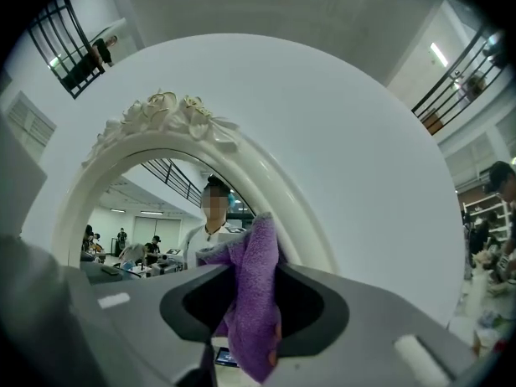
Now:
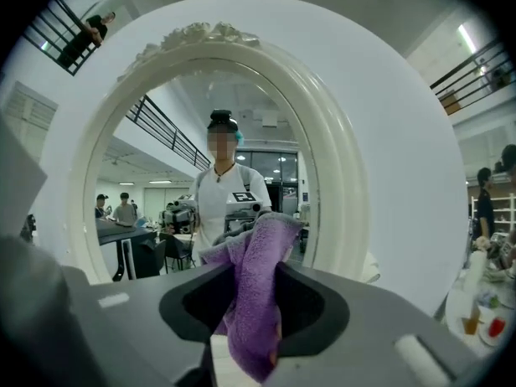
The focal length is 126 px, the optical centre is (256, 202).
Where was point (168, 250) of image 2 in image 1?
hidden
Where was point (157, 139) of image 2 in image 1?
[152, 172]
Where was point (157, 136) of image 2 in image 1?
[151, 170]
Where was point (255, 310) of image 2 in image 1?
on the gripper
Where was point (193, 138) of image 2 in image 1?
[188, 172]
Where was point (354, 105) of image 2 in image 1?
[356, 248]
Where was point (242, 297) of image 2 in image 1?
on the gripper
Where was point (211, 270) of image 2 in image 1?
on the gripper
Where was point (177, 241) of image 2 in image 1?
hidden
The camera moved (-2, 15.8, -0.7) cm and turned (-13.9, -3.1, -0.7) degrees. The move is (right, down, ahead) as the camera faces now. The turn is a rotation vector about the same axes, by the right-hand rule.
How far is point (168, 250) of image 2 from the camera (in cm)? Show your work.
Match in image 1: hidden, so can't triangulate
Depth by eye ≈ 177.8 cm
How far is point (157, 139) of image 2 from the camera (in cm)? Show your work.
Match in image 1: (152, 172)
Lens distortion: too large to triangulate
Depth by eye ≈ 255.9 cm
